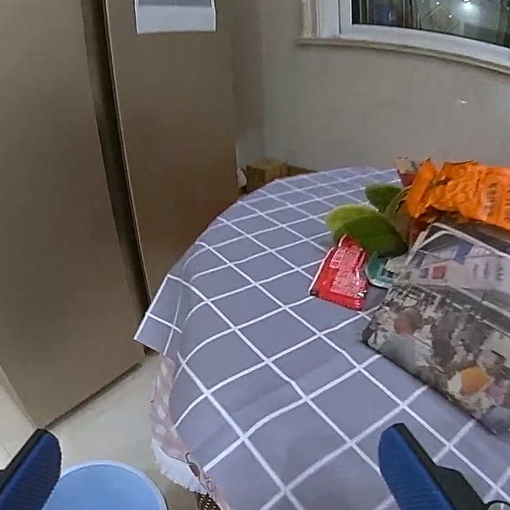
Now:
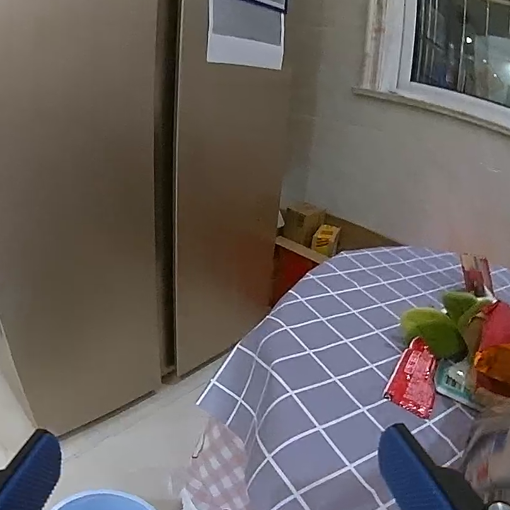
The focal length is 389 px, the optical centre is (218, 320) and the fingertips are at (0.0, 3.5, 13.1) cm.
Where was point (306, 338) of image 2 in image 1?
[228, 254]
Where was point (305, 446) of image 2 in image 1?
[220, 348]
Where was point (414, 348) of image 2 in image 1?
[342, 245]
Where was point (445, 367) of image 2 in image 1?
[380, 262]
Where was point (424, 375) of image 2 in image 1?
[352, 267]
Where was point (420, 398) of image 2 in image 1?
[349, 290]
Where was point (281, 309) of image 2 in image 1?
[207, 234]
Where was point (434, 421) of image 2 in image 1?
[367, 312]
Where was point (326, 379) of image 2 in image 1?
[246, 285]
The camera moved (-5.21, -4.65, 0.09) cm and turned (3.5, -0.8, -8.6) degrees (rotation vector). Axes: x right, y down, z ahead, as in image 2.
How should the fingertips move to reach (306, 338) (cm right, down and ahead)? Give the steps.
Match in image 1: (228, 254)
Lens distortion: small
Without the rotation = (228, 254) rotated by (-3.5, 0.8, 8.6) degrees = (241, 281)
Shift in x = 241 - 306 = -65 px
Pixels from centre = 241 - 218 = 23 px
Depth = (focal length * move right - pixels from centre * move ahead) / shift = (389 * (-5.21) - 23 * 0.09) / (-65) = (-2026.69 - 2.07) / (-65) = -2028.76 / (-65) = 31.2 cm
Right of the camera: about 7.2 cm
Down from the camera: about 1.5 cm
From the fingertips = (right, down, depth) - fingertips = (7.2, 1.5, 31.2) - (0.0, 3.5, 13.1) = (7.2, -2.0, 18.1) cm
Between the fingers? no
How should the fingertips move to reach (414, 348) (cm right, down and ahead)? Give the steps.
Match in image 1: (342, 245)
Lens distortion: too large to triangulate
Depth by eye: about 28.1 cm
Right of the camera: about 15.6 cm
Down from the camera: about 2.2 cm
From the fingertips = (right, down, depth) - fingertips = (15.6, 2.2, 28.1) - (0.0, 3.5, 13.1) = (15.6, -1.3, 15.0) cm
Between the fingers? no
